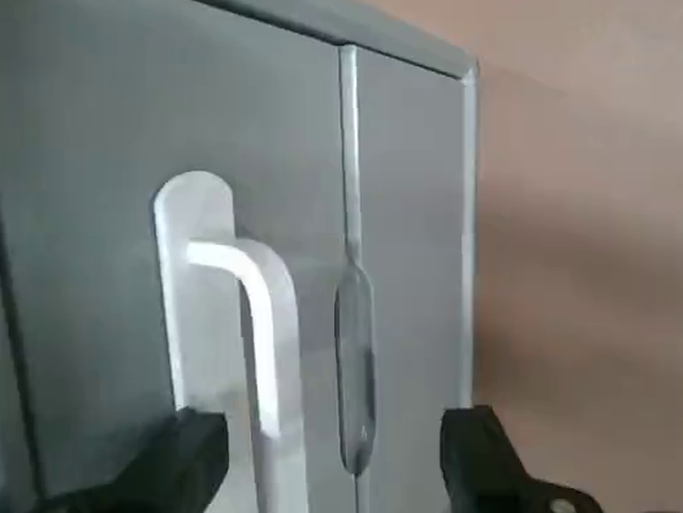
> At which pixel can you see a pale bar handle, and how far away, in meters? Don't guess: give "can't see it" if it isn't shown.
<275, 332>, 0.148 meters
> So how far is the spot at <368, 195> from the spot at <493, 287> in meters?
From the spot at <368, 195> to the spot at <493, 287> it is 0.170 meters.
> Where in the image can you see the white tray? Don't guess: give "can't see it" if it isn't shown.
can't see it
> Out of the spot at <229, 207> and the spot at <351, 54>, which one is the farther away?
Looking at the spot at <229, 207> and the spot at <351, 54>, the one further back is the spot at <351, 54>.
